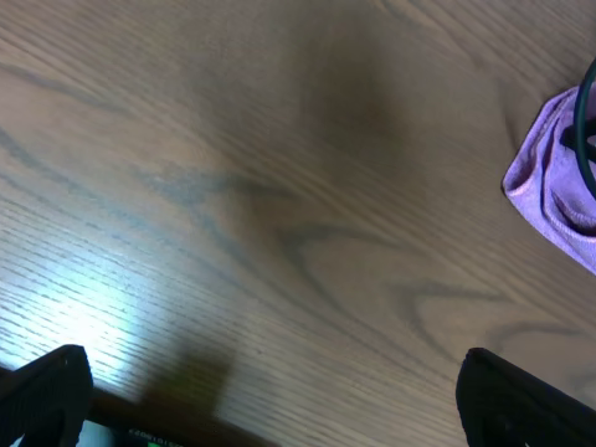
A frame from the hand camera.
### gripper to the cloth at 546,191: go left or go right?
right

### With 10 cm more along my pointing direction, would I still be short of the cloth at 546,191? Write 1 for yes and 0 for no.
1

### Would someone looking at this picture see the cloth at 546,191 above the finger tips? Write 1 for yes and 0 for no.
1

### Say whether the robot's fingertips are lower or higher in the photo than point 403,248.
lower

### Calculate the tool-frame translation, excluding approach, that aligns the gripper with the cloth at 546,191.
right 25.1 cm, down 6.1 cm

